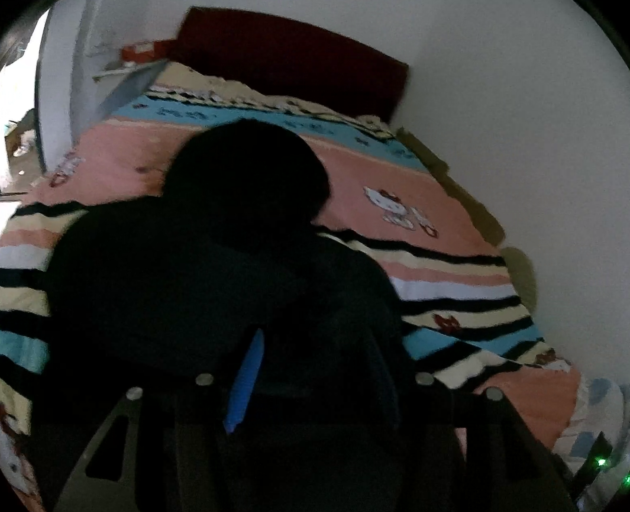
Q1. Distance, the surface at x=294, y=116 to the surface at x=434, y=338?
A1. Around 107.2 centimeters

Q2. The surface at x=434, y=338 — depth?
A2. Around 37.1 centimeters

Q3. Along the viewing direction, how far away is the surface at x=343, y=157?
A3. Around 88.3 centimeters

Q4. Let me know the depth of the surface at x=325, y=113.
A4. Around 117.2 centimeters

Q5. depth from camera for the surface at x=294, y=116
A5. Around 102.7 centimeters

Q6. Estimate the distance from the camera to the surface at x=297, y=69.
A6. Around 112.9 centimeters

